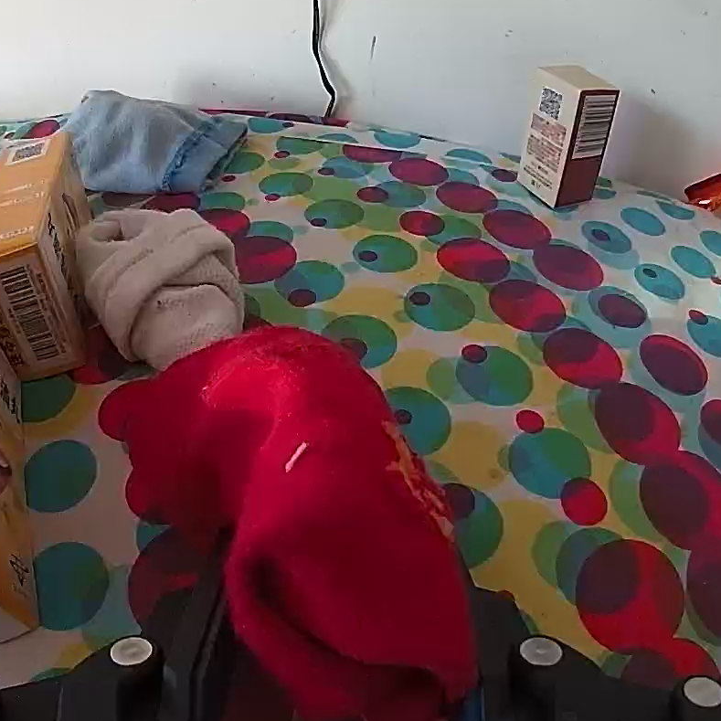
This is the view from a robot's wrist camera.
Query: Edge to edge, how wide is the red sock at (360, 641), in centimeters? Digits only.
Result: 3.6
